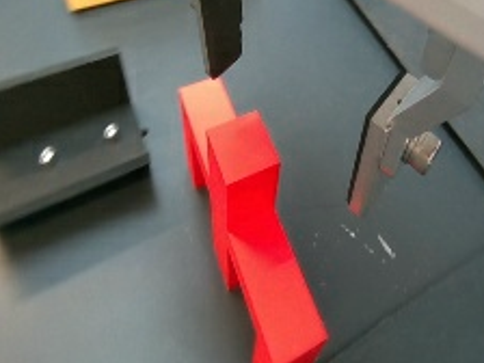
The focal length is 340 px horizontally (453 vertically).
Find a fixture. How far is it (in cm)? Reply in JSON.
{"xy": [63, 141], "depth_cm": 28.2}
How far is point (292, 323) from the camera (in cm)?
17.1
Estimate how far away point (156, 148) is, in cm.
29.6
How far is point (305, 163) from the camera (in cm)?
30.3
